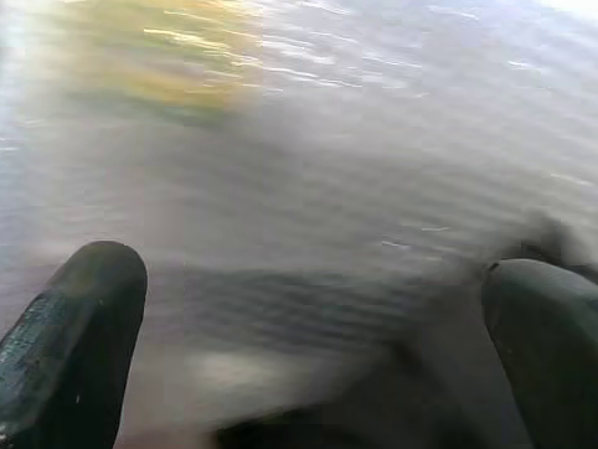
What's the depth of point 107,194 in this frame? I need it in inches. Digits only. 8.1
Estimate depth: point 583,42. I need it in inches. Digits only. 8.1
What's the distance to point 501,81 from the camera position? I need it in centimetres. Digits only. 20.6
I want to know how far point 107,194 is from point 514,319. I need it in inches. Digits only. 6.6
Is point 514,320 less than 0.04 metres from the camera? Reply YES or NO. NO
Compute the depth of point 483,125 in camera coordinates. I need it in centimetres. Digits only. 21.5
